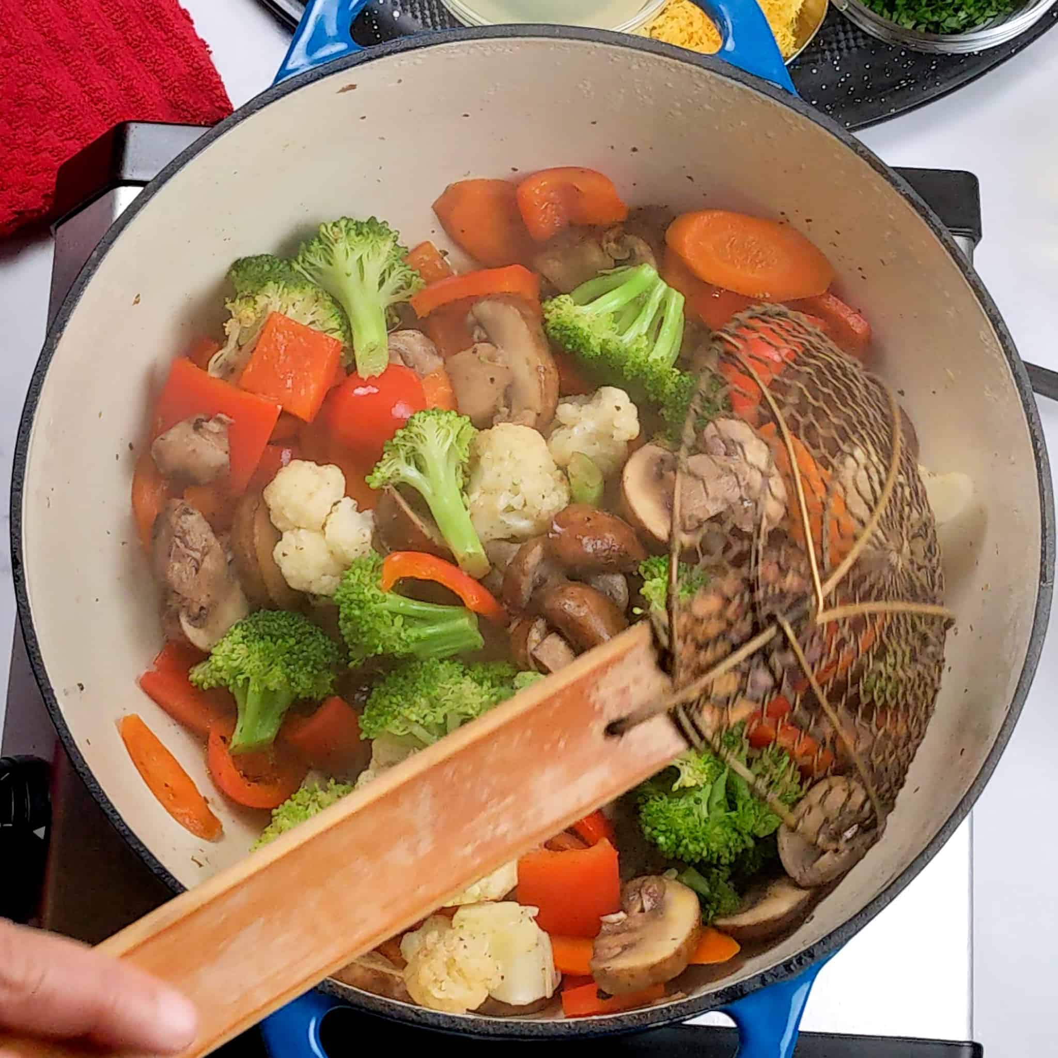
Which is farther away in this picture, the white cauliflower piece located at <479, 958> or the carrot slice located at <750, 254>? -> The carrot slice.
Depth to the broccoli floret located at <626, 337>, please. -> Roughly 0.477 m.
ok so pixel <147, 81> and the mushroom cap located at <647, 936>, which one is further away from the camera in this shot -> Pixel <147, 81>.
Work out which of pixel <855, 581> and the green broccoli stem located at <452, 511> is closer to the camera. -> Pixel <855, 581>.
In this picture, how far from the camera is the sliced mushroom located at <196, 576>? -> Roughly 0.447 m.
